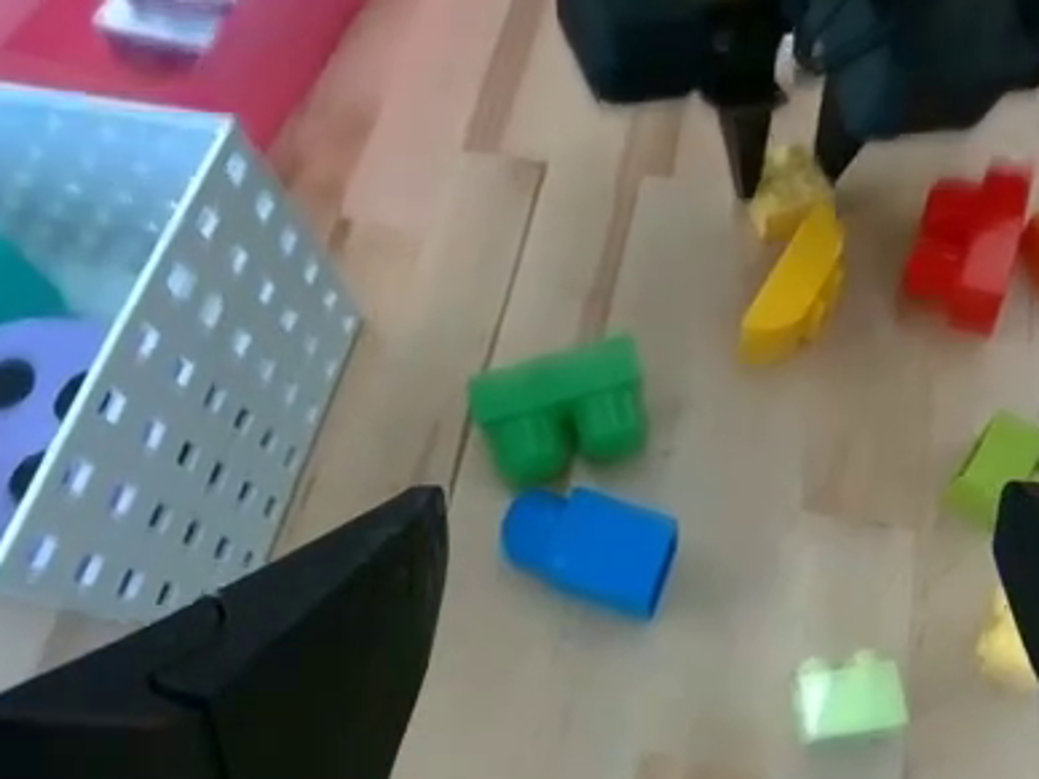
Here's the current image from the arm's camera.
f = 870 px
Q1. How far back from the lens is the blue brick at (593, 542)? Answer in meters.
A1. 0.292

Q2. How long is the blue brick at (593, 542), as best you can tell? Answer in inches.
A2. 2.4

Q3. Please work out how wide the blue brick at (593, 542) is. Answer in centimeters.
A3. 3.5

